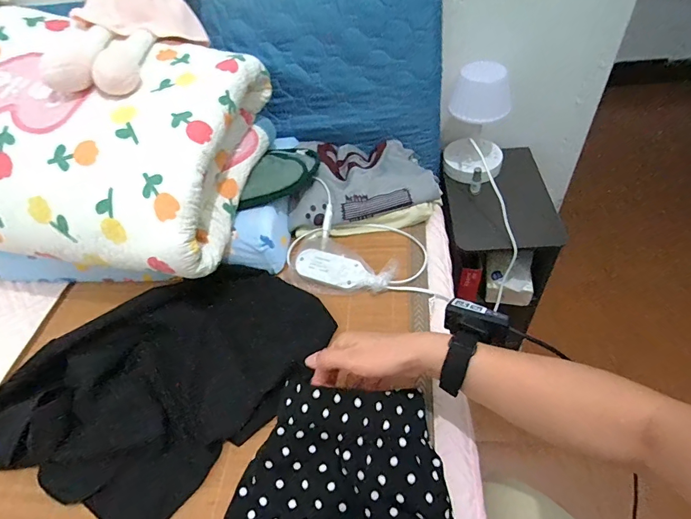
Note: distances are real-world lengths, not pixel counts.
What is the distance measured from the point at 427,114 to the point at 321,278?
0.380 meters

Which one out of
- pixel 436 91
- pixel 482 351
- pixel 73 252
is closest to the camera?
pixel 482 351

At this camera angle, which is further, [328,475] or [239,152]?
[239,152]

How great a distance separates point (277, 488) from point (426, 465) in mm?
165

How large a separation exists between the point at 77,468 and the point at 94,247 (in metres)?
0.254

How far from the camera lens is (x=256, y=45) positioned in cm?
68.8

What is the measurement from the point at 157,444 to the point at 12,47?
1.814 ft

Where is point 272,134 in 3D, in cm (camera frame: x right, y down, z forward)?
(-12.8, -22.4, 72.0)

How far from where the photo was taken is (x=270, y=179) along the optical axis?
24.59 inches

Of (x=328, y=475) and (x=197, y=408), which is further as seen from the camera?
(x=197, y=408)

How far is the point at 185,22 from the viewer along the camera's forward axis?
2.047ft

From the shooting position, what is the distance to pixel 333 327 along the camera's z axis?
55.6 cm

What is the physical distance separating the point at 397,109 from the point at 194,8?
37.3 centimetres

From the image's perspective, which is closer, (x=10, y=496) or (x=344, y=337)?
(x=344, y=337)

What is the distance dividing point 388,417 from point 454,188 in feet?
1.756

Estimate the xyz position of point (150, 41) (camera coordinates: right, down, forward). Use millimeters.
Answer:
(-279, -316, 599)

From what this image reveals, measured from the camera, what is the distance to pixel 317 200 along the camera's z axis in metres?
0.665

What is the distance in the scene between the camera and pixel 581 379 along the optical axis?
0.344 metres

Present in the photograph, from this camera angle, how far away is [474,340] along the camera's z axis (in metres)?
0.398

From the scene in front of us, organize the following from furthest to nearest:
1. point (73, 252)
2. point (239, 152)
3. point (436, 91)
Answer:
1. point (436, 91)
2. point (239, 152)
3. point (73, 252)

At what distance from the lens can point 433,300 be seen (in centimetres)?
56.8

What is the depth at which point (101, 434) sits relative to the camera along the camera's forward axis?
483 millimetres

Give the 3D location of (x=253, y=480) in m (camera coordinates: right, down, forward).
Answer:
(-0.099, 0.242, 0.443)
